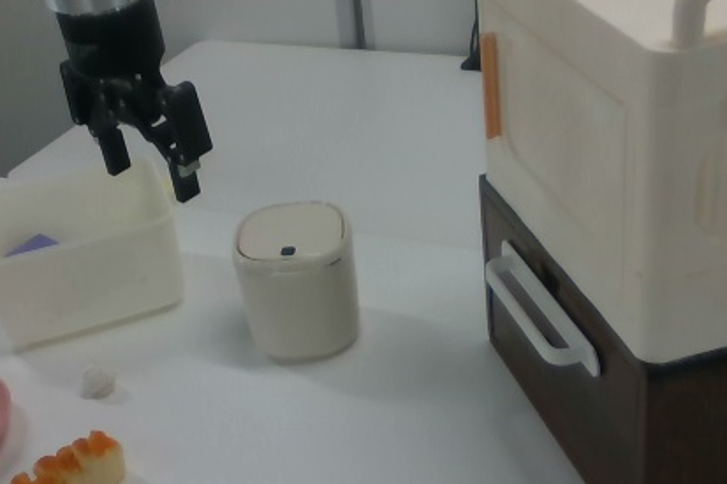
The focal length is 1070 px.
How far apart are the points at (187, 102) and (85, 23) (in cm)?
9.5
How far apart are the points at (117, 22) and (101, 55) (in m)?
0.03
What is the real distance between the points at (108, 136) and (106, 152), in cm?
1.4
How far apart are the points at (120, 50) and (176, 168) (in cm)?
10.6
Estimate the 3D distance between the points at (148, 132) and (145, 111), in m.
0.02
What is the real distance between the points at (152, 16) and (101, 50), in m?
0.05
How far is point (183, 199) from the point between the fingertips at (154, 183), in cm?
5.0
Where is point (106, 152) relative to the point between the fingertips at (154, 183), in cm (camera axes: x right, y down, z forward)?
-4.2, -2.8, 0.7
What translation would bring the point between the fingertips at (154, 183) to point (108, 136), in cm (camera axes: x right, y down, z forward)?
-4.0, -4.1, 0.5
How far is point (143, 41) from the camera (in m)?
0.81
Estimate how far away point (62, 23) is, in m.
0.81
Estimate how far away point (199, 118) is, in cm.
83.6
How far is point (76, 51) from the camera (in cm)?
81.5
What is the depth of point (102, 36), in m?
0.80
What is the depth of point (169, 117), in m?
0.82
